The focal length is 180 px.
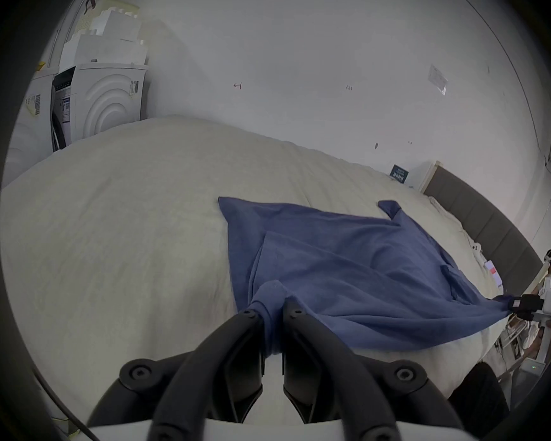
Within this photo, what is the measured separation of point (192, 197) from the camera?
0.930 ft

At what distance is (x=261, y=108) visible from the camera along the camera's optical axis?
3.124ft

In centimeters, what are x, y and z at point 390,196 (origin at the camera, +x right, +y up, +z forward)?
(50.6, 10.7, 68.4)

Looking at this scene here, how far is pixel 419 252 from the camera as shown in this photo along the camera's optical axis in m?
0.328

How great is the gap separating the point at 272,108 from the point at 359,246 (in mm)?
998

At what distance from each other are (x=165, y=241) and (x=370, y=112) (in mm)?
1297

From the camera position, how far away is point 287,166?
0.543 metres

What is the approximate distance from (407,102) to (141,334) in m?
1.593

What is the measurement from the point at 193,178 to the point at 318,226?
10.18 inches

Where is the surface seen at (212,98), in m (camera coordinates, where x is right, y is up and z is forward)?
(-0.389, 0.754, 0.899)

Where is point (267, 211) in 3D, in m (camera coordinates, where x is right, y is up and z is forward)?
(-0.013, 0.015, 0.293)

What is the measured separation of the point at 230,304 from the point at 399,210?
53.5 cm

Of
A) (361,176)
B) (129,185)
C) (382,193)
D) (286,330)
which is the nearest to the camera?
(286,330)

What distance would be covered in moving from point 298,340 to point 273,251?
0.161 m

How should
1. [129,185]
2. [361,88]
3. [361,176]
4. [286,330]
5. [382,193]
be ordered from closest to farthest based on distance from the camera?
[286,330] → [129,185] → [382,193] → [361,176] → [361,88]

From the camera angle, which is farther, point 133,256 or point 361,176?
point 361,176

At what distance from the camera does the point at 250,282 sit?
18.8cm

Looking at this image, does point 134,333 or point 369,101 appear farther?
point 369,101

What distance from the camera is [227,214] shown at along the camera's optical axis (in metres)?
0.271

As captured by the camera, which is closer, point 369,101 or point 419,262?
point 419,262

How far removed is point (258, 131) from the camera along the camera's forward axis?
3.405 ft

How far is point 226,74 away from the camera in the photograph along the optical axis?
0.820m

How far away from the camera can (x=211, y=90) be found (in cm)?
86.9
